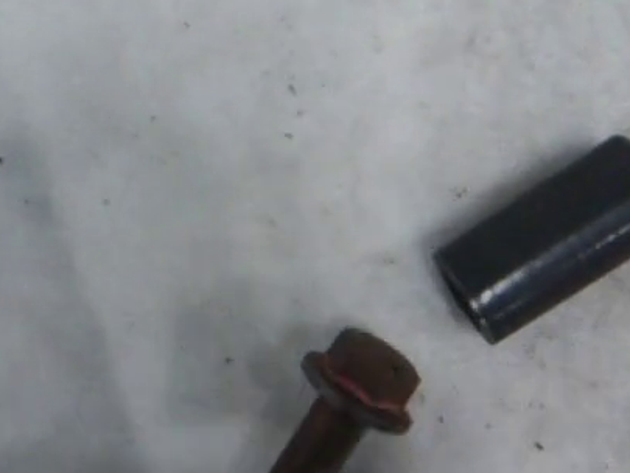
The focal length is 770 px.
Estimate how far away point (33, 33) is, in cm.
13.0
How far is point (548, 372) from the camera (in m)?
0.134
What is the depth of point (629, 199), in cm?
11.5
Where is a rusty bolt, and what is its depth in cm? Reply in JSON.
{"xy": [358, 391], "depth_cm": 11.9}
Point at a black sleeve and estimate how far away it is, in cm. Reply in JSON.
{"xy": [556, 237], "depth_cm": 11.7}
